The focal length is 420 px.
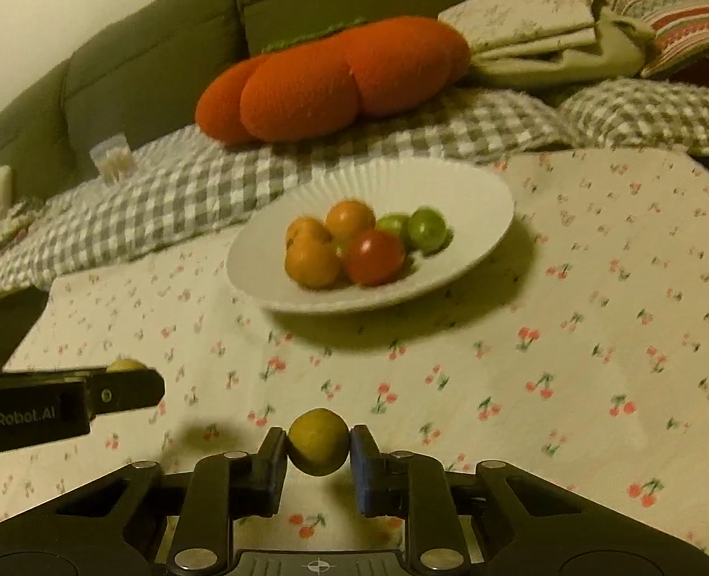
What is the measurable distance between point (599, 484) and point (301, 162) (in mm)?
397

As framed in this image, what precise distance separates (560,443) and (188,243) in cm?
41.3

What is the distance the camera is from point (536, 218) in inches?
12.29

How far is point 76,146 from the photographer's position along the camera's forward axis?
0.949 metres

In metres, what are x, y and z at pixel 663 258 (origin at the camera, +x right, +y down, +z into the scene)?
(0.214, -0.027, 0.233)

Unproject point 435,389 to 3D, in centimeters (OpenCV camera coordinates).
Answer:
(4.1, 5.1, 20.5)

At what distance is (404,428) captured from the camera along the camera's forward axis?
19.2 cm

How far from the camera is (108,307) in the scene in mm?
391

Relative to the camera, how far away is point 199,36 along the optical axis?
2.691 ft

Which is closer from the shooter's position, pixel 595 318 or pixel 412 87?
pixel 595 318

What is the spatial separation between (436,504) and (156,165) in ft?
2.045

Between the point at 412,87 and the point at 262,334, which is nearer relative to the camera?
the point at 262,334

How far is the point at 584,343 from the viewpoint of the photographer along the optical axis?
201 millimetres

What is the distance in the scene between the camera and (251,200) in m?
0.429

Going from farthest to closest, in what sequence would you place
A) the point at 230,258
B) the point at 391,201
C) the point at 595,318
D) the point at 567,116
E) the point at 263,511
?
the point at 567,116, the point at 391,201, the point at 230,258, the point at 595,318, the point at 263,511

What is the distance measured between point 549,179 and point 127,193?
49.9cm

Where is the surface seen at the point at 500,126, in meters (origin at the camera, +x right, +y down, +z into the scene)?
(0.153, -0.171, 0.397)

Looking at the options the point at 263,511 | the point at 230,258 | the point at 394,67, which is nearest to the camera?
the point at 263,511

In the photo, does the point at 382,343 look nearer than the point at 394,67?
Yes

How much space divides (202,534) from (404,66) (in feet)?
1.412

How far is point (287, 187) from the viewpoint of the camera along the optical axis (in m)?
0.422

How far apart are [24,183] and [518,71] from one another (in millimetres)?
1282

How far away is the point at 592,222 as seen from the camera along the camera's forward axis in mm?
288
